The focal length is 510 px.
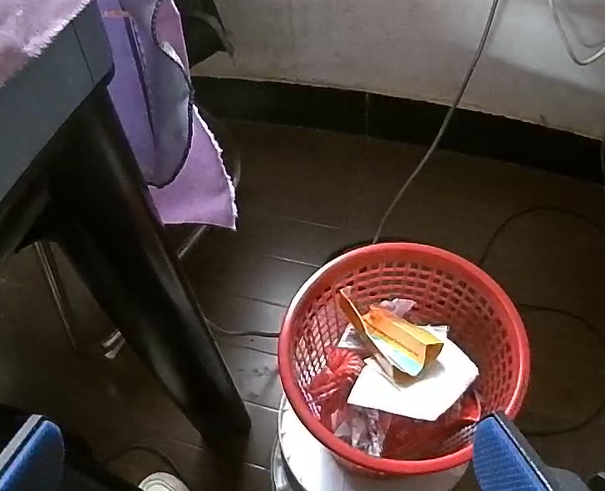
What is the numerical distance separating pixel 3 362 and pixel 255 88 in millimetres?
804

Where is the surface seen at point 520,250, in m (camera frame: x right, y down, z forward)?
(0.447, 0.006, 0.983)

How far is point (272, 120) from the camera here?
119.7cm

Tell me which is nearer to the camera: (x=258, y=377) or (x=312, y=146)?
(x=258, y=377)

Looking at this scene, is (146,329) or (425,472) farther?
(146,329)

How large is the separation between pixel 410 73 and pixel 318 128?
269 mm

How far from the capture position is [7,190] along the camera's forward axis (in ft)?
0.736

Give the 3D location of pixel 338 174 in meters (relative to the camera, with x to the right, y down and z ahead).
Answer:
(0.079, -0.156, 1.109)

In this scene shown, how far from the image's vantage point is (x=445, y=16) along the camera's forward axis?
2.926ft

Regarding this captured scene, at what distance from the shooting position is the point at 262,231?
1019 millimetres

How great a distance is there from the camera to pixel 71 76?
25.1 centimetres

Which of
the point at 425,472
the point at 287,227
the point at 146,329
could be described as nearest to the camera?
the point at 425,472

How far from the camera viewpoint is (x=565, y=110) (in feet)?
3.134

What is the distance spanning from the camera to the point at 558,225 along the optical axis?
1.017 m

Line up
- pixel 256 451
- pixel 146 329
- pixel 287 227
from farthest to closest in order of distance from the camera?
pixel 287 227 > pixel 256 451 > pixel 146 329

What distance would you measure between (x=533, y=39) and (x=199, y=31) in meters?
0.623

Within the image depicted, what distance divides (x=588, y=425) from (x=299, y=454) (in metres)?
0.558

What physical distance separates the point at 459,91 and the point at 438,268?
0.682 metres

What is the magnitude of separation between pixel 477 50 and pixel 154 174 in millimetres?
794

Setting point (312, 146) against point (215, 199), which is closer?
point (215, 199)

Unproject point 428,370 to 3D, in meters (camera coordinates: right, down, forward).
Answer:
(0.107, 0.104, 0.415)

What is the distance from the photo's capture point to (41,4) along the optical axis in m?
0.187

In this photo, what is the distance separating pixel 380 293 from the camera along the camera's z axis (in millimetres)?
485
